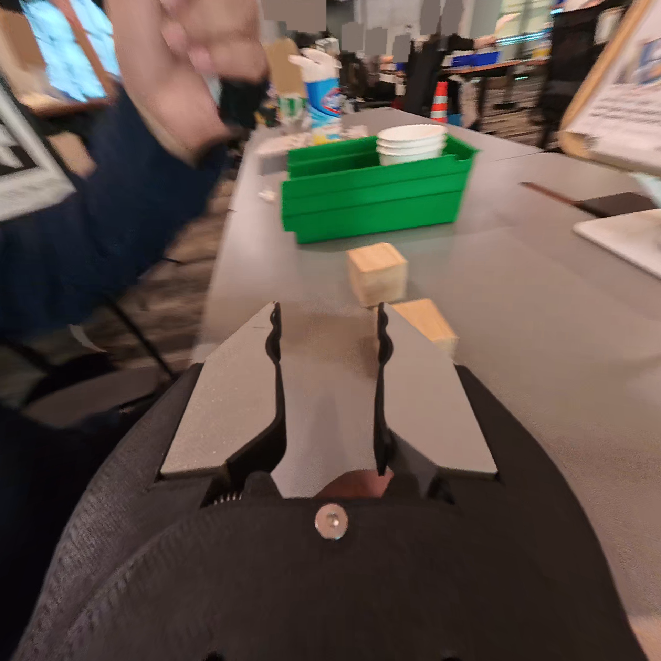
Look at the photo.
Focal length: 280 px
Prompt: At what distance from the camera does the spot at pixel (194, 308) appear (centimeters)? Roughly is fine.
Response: 170 cm.

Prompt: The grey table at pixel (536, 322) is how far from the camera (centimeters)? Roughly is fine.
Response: It's 28 cm away.

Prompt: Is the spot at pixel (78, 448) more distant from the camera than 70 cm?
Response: no

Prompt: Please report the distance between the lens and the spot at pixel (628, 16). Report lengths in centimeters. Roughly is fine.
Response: 29 cm.

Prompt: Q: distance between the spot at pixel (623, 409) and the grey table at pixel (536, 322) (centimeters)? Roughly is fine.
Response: Roughly 10 cm.

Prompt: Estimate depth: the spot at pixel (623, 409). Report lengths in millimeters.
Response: Approximately 207 mm.

